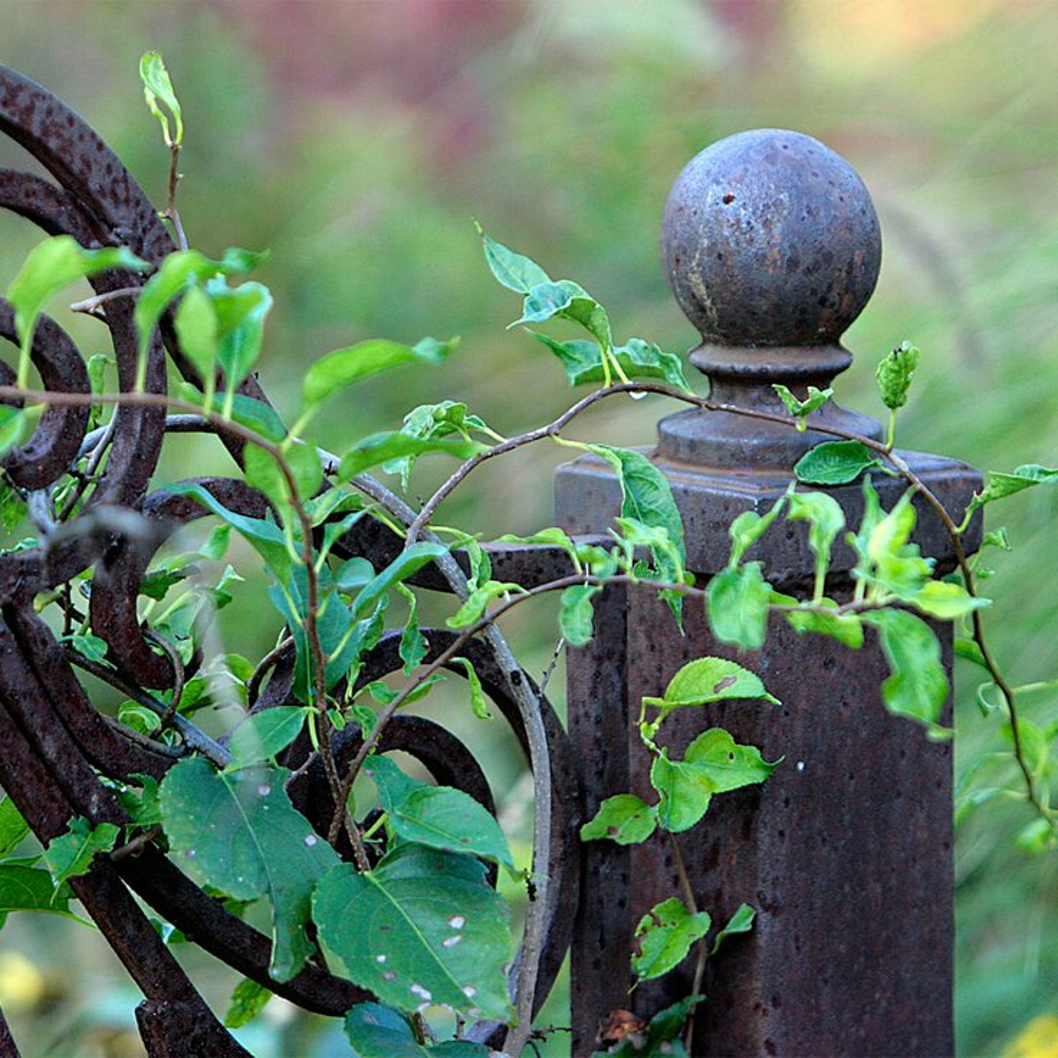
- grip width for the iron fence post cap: 7.2 centimetres.
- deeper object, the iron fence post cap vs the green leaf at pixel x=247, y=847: The iron fence post cap.
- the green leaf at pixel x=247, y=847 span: 6.1 centimetres.
